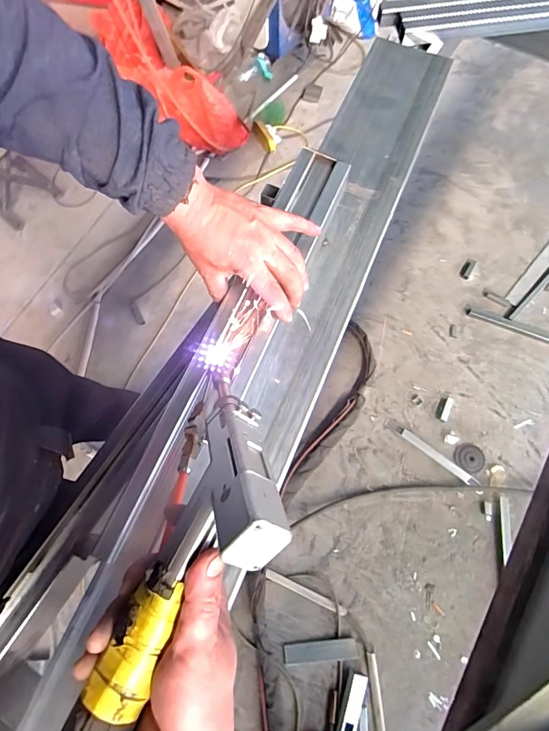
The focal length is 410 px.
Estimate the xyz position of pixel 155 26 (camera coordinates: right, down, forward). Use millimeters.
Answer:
(-424, -1214, 1463)

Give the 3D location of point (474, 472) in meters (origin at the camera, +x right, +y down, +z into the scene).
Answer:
(0.623, 0.334, 1.272)

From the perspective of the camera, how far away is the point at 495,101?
5.804 ft

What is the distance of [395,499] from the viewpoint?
126.6 centimetres

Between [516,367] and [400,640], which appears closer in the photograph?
[400,640]

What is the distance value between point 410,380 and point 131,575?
123.6cm

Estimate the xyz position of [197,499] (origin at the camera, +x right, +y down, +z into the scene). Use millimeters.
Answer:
(-56, 99, 302)

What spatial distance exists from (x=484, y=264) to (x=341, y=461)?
904 mm

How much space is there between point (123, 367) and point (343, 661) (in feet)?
3.681

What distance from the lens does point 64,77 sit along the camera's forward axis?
0.963 ft

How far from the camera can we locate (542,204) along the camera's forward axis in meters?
1.562

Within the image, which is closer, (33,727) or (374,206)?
(33,727)

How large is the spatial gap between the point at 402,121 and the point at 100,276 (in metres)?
1.212

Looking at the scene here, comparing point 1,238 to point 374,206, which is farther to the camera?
point 1,238

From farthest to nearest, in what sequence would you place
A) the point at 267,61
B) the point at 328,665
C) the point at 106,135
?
the point at 267,61 > the point at 328,665 > the point at 106,135

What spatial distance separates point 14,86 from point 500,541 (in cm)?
146.0

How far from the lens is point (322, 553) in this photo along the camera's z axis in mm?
1224

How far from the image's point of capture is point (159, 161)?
0.364m

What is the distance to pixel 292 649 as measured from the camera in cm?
114.1

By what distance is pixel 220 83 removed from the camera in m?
1.756

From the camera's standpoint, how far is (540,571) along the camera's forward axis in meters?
0.590

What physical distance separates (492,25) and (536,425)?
42.90 inches

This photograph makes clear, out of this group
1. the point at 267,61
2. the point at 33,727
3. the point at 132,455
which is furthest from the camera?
the point at 267,61
